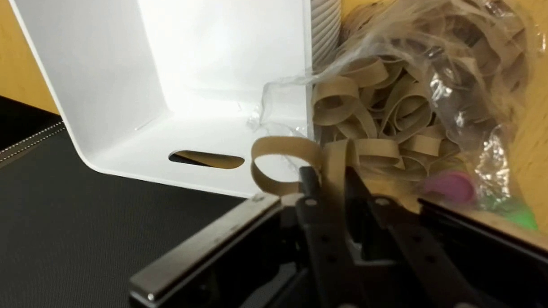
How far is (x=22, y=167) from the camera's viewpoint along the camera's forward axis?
0.59 metres

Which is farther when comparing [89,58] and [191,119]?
[191,119]

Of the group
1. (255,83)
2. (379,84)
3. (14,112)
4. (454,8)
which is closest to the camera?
(454,8)

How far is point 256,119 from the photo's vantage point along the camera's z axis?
45.9 centimetres

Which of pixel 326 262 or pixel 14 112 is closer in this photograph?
pixel 326 262

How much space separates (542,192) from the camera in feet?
1.21

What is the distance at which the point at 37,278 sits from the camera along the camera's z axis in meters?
0.44

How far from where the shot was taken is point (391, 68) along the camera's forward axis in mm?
229

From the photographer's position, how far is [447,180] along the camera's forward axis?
1.142ft

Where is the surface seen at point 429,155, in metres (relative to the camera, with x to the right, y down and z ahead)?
(0.114, 0.001, 0.242)

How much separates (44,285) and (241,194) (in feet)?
1.05

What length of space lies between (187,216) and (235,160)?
0.17 metres

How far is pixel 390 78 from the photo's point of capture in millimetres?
234

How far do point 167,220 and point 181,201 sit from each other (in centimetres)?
4.0

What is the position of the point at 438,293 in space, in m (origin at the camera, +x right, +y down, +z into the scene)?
(0.037, 0.031, 0.073)

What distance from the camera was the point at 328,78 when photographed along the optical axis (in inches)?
8.79

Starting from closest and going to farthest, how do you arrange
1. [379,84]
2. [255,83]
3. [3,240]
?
[379,84]
[255,83]
[3,240]

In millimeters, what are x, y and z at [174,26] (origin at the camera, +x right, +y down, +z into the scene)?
(-132, -170, 437)

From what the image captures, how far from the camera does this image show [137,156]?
1.352ft

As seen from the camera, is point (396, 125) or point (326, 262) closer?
point (326, 262)

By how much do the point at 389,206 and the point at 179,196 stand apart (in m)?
0.47

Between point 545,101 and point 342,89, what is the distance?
0.24 m
